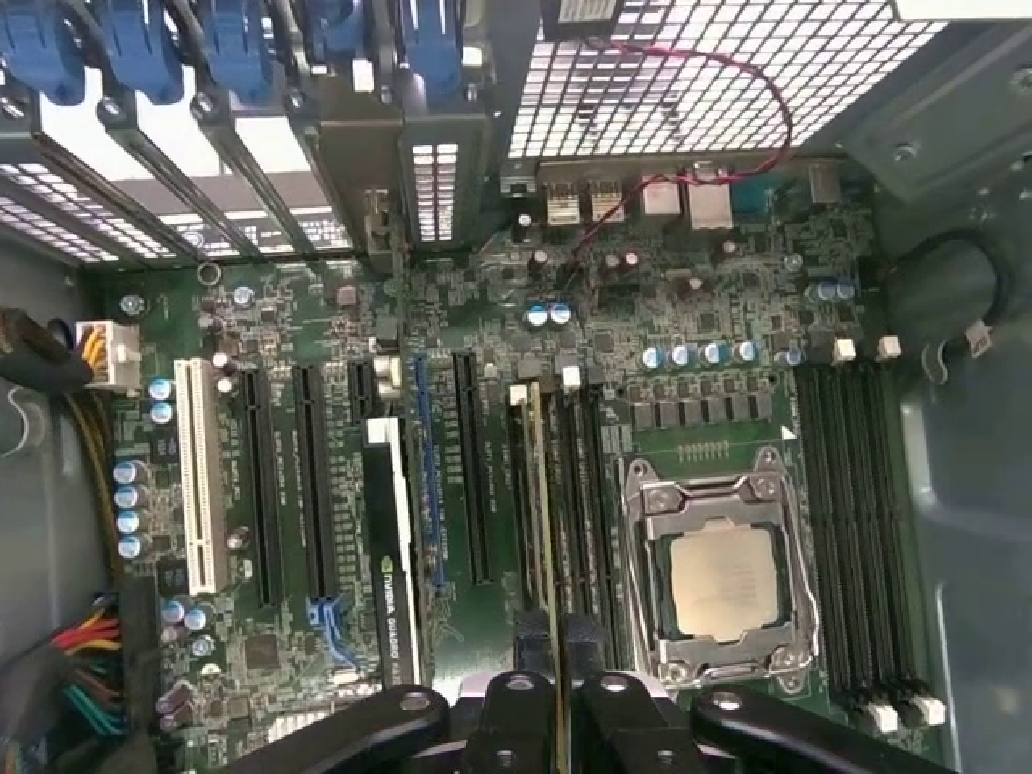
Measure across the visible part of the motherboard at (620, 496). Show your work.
True span ≈ 31.5 cm
Opposite edges: (122, 557), (902, 463)
Span in pixels = √((902 - 122)² + (557 - 463)²) = 786 px
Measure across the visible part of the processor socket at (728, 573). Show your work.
True span ≈ 7.5 cm
Opposite edges: (629, 582), (804, 567)
Span in pixels = √((804 - 629)² + (582 - 567)²) = 176 px
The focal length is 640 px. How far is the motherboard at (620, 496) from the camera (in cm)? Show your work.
Depth = focal length × true span / span in pixels = 640 × 31.5 / 786 = 25.6 cm
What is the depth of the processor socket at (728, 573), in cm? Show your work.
Depth = focal length × true span / span in pixels = 640 × 7.5 / 176 = 27.3 cm
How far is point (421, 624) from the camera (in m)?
0.182
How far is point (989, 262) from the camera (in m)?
0.226
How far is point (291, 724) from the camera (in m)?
0.236
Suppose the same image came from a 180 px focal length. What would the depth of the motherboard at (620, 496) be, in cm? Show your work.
Depth = focal length × true span / span in pixels = 180 × 31.5 / 786 = 7.2 cm
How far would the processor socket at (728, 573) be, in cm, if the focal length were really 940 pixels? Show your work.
Depth = focal length × true span / span in pixels = 940 × 7.5 / 176 = 40.1 cm
